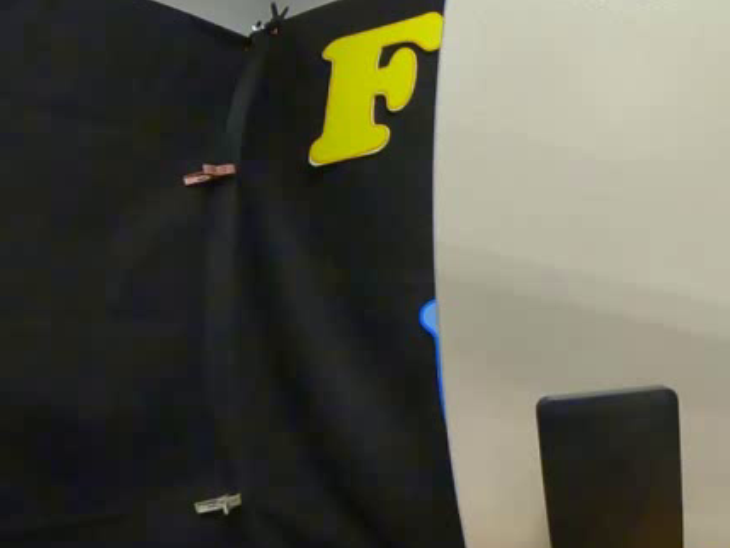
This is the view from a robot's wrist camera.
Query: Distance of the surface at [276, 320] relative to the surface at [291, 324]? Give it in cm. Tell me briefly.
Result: Straight line: 3.8 cm.
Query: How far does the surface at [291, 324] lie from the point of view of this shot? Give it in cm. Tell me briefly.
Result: Depth: 93.1 cm.
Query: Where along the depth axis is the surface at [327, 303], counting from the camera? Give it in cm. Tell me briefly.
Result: Around 90.8 cm.
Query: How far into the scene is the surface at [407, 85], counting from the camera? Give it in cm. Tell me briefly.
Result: About 88.1 cm from the camera.
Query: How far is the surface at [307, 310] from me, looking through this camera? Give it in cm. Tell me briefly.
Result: Depth: 92.0 cm.
